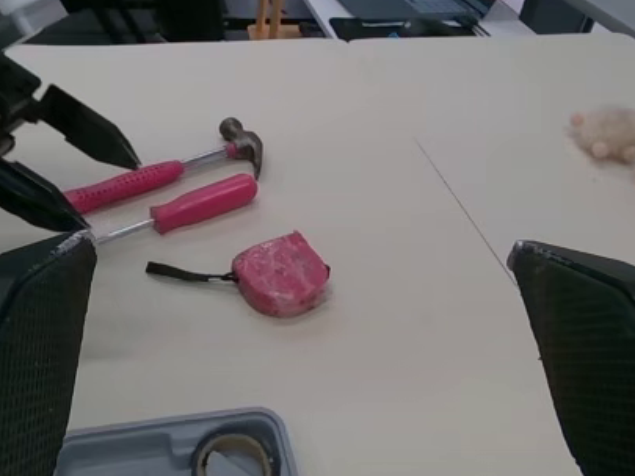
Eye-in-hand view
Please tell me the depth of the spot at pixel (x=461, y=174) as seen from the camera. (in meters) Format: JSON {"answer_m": 0.535}
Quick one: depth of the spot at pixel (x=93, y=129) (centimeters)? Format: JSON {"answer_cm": 37.2}
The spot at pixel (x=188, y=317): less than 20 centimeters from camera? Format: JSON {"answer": false}
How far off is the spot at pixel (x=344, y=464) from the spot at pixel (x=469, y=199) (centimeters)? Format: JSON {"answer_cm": 26.4}
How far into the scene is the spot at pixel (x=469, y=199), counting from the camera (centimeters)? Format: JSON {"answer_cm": 50.8}
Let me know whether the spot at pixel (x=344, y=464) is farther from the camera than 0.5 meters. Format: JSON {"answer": false}
